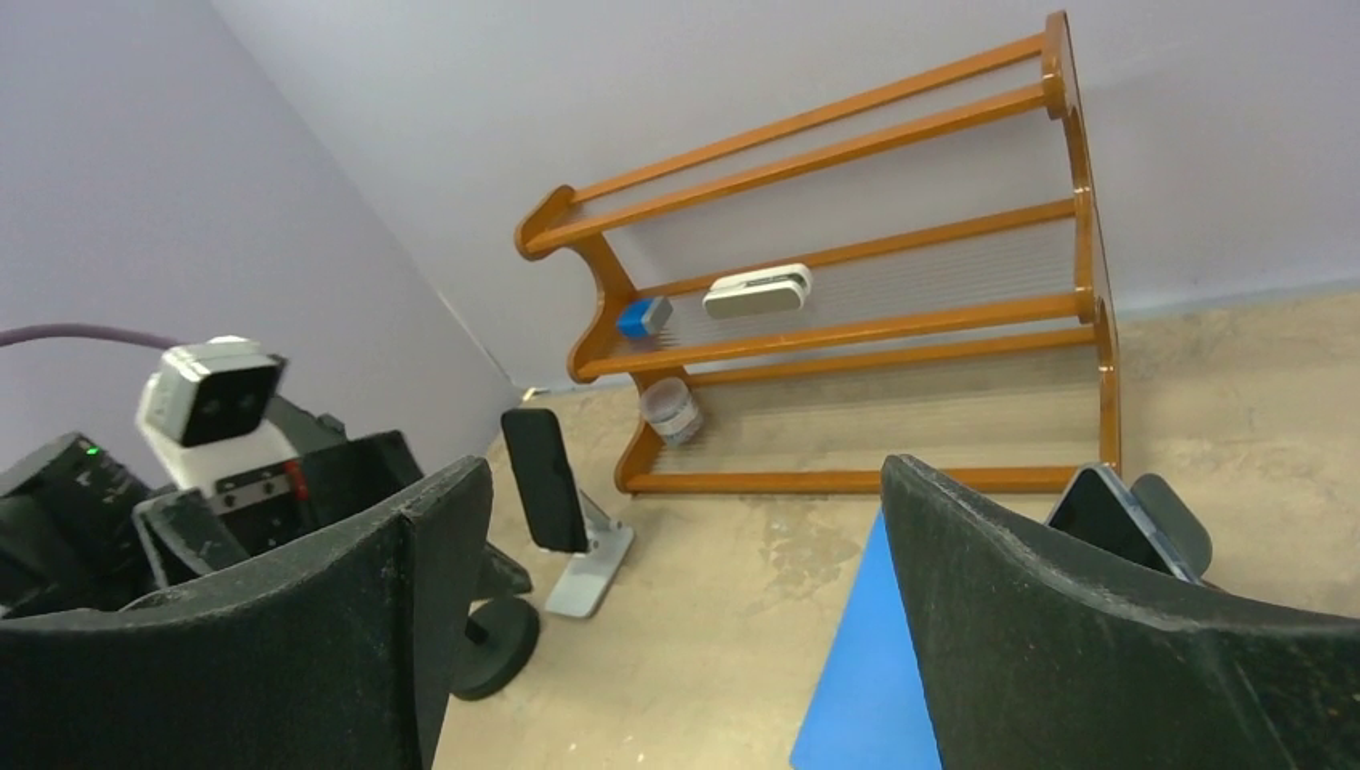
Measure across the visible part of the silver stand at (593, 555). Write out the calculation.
True span ≈ 10.6 cm
Endpoints: (576, 616), (606, 515)
Span in pixels = √((606 - 576)² + (616 - 515)²) = 105 px
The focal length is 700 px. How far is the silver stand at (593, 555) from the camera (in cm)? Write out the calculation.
Depth = focal length × true span / span in pixels = 700 × 10.6 / 105 = 70.7 cm
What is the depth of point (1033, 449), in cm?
59.0
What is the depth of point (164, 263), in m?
0.751
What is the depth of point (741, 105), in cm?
66.0
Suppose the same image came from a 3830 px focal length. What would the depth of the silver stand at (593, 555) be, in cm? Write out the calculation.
Depth = focal length × true span / span in pixels = 3830 × 10.6 / 105 = 386.6 cm
